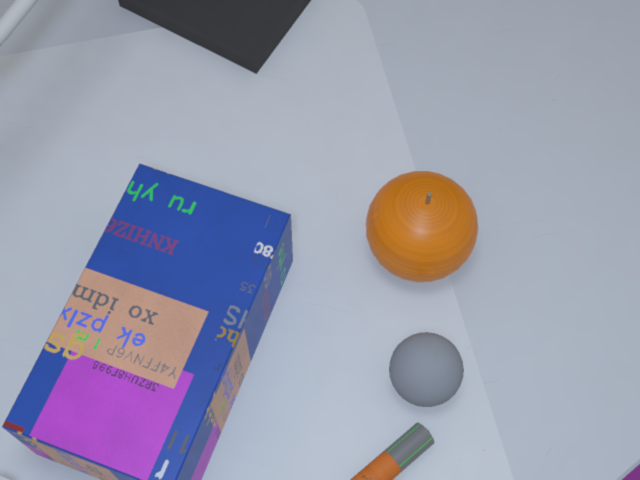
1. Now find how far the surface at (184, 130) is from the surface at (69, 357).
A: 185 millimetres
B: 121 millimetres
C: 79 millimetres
A
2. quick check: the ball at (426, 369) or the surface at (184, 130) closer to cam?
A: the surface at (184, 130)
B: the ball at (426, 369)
B
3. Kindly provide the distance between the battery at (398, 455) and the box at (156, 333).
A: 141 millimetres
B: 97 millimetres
A
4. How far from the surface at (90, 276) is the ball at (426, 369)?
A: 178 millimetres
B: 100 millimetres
A
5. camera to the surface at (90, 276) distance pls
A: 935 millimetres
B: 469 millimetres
B
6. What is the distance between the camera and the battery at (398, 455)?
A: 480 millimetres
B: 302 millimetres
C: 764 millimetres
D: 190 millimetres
A
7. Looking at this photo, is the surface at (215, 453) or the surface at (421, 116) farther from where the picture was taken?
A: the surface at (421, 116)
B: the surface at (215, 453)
A
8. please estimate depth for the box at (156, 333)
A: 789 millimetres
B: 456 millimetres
B
